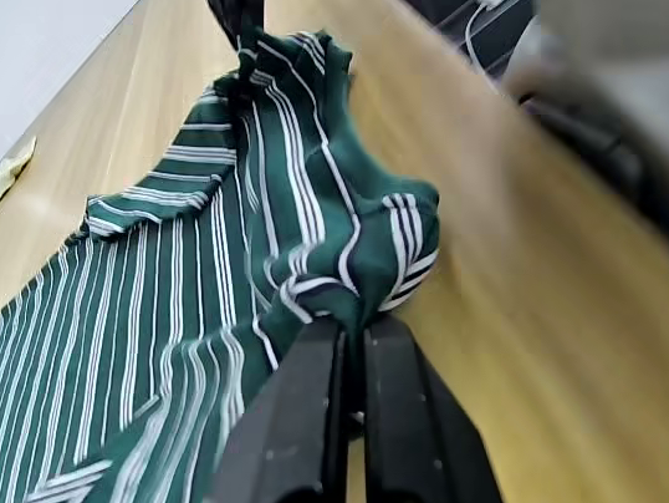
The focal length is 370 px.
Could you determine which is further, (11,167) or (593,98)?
(11,167)

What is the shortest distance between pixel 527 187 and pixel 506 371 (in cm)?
6.8

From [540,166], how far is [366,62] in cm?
14.7

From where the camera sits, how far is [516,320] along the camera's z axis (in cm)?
11.3

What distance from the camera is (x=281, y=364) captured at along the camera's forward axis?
7.1 centimetres

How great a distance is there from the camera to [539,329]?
4.29 inches

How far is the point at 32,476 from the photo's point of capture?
0.662 ft

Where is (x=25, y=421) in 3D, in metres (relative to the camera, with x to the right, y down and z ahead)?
(-0.188, 0.103, 0.226)

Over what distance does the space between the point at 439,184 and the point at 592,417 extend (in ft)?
0.327

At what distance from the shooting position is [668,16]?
0.102 m

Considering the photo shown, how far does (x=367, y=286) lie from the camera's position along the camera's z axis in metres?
0.096

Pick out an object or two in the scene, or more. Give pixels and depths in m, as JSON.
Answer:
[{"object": "T-shirt", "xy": [256, 242], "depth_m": 0.175}]

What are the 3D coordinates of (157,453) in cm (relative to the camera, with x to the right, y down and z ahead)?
(-6.5, 7.5, 13.6)

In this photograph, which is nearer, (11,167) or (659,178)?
(659,178)

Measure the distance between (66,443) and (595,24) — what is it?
0.909 ft

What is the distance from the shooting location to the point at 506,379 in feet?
0.349

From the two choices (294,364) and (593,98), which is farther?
(593,98)

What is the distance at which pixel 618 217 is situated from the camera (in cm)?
11.4
